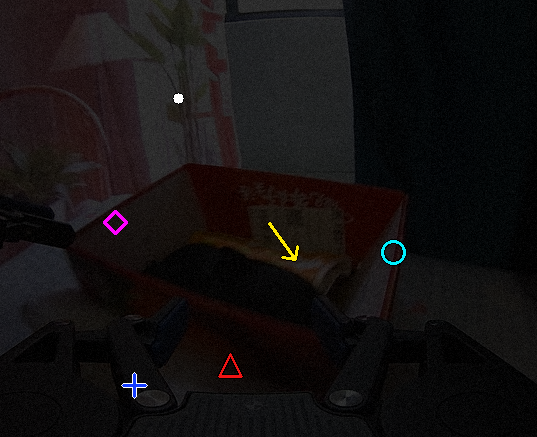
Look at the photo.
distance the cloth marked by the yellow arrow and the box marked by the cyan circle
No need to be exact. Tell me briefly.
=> Roughly 11 cm in a straight line.
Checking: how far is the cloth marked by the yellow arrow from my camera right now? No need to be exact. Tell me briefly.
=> It's roughly 34 cm from the lens.
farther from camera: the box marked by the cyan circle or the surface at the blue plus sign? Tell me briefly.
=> The box marked by the cyan circle, by depth.
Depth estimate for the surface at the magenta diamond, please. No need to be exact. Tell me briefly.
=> It's about 35 cm away.
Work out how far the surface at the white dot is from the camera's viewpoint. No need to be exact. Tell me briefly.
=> The depth is 85 cm.
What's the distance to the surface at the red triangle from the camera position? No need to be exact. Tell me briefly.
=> Maybe 23 cm.
